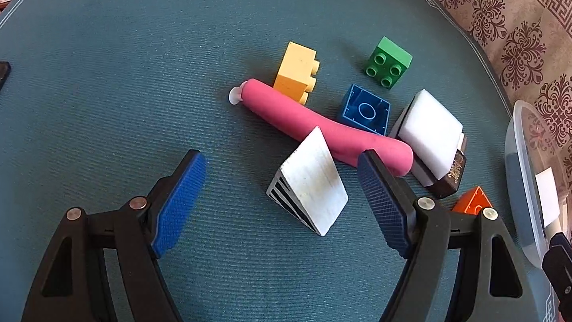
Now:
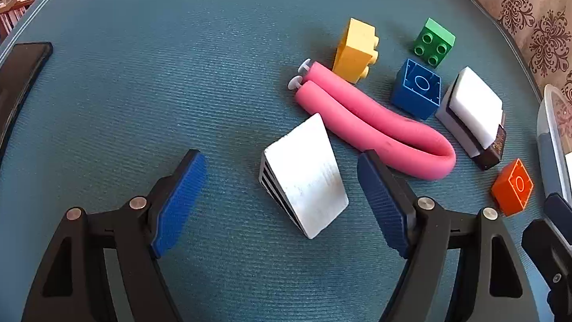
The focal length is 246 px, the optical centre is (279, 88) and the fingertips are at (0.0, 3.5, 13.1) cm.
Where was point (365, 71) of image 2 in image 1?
[303, 97]
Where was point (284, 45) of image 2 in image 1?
[222, 70]
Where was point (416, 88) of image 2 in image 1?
[359, 118]
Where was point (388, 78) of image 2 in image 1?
[332, 103]
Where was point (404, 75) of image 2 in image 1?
[346, 103]
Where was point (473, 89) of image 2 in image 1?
[427, 114]
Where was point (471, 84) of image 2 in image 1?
[425, 109]
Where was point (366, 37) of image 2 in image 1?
[304, 63]
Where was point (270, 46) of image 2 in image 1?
[207, 71]
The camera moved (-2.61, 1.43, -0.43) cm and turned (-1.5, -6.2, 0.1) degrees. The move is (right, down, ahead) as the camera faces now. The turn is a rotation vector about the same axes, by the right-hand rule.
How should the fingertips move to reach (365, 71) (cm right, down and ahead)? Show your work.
Match in image 1: (303, 97)
Lens distortion: too large to triangulate
Depth ≈ 16.3 cm
Right of the camera ≈ 5.9 cm
Down from the camera ≈ -1.2 cm
From the fingertips = (right, down, depth) - fingertips = (5.9, -1.2, 16.3) - (0.0, 3.5, 13.1) = (5.9, -4.7, 3.2) cm
Between the fingers? no
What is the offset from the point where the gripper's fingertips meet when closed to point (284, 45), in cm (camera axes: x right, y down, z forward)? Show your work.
Match in image 1: (222, 70)
Lens distortion: small
Without the rotation = (222, 70) rotated by (1.5, 6.2, -0.1) degrees = (249, 64)
Disparity in x = 249 - 284 = -35 px
Pixels from centre = 249 - 279 = -30 px
Depth = (focal length * move right - pixels from centre * move ahead) / disparity = (246 * (-2.61) - (-30) * (-0.43)) / (-35) = (-642.06 - 12.9) / (-35) = -654.96 / (-35) = 18.7 cm
Right of the camera = (x - centre x) * depth / focal length = (284 - 279) * 18.7 / 246 = 0.4 cm
Down from the camera = (y - centre y) * depth / focal length = (45 - 88) * 18.7 / 246 = -3.3 cm
From the fingertips = (right, down, depth) - fingertips = (0.4, -3.3, 18.7) - (0.0, 3.5, 13.1) = (0.4, -6.8, 5.6) cm
Between the fingers? no
